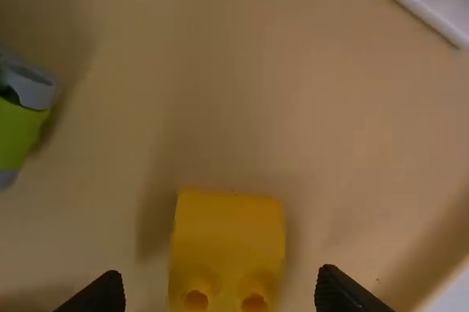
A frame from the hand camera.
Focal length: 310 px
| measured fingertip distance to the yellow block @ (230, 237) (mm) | 19 |
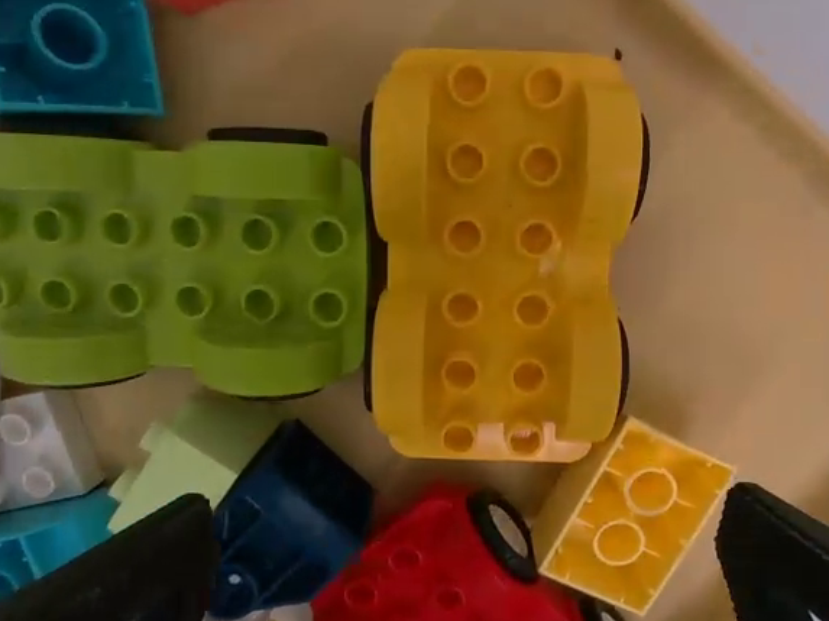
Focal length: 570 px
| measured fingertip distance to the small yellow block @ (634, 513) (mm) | 67 |
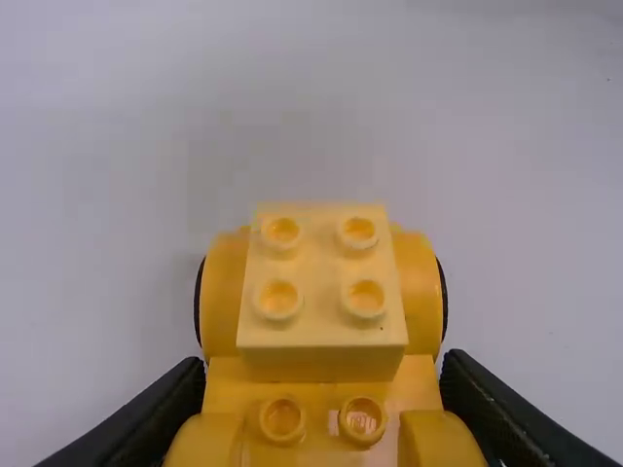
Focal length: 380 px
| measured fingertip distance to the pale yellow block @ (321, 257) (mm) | 32 |
